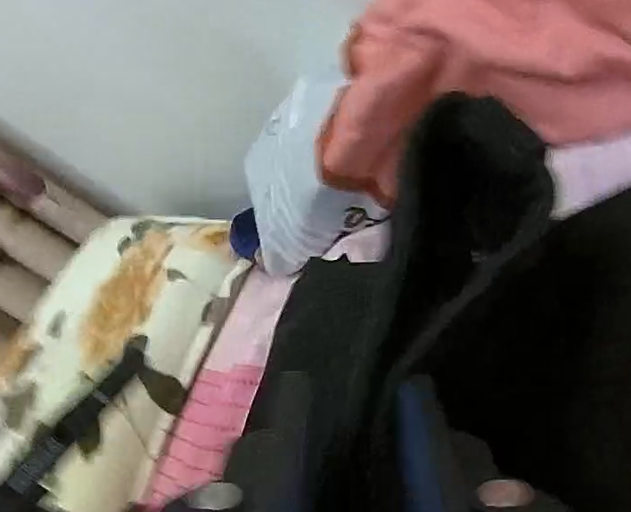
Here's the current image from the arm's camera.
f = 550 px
<question>In terms of depth, which comes first from the camera: point (144, 101) or point (147, 36)?</question>
<answer>Point (147, 36).</answer>
<question>Compared to point (529, 78), how much farther from the lens is point (344, 87) (mm)?</question>
<answer>~151 mm.</answer>
<question>Depth reading at point (76, 317) (mm)?</question>
<answer>~665 mm.</answer>
<question>depth of point (224, 28)
Measure in mm.</question>
<answer>~522 mm.</answer>
